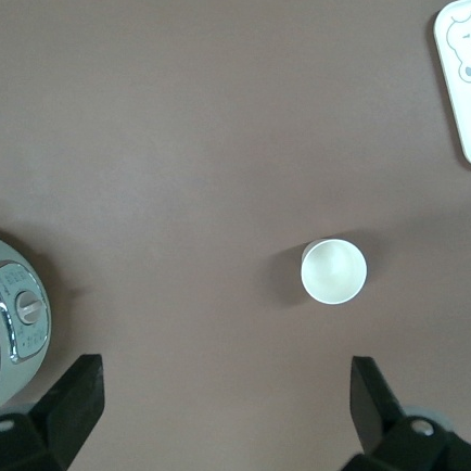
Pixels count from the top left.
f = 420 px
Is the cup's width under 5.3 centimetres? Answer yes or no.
no
